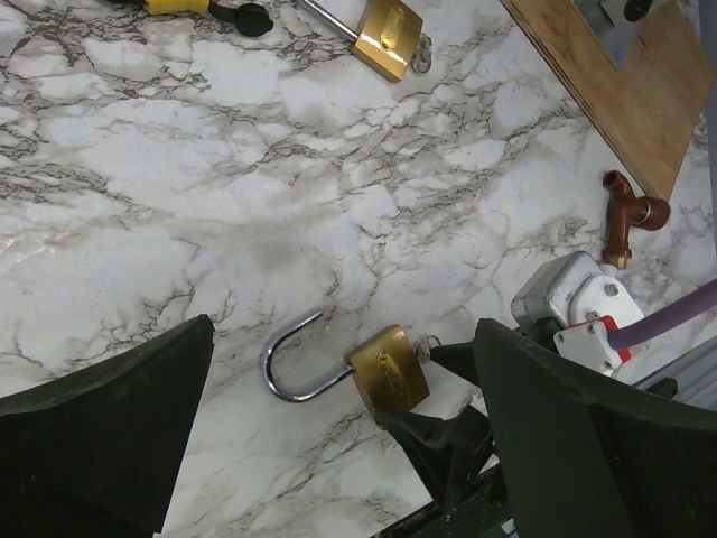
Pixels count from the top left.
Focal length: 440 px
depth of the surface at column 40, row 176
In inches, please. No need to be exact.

9 in.

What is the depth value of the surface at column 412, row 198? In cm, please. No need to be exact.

36 cm.

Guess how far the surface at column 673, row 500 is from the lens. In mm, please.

60 mm.

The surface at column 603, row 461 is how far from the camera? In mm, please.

73 mm.

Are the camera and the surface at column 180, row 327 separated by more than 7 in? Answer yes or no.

No.

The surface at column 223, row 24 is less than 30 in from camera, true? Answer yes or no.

Yes.

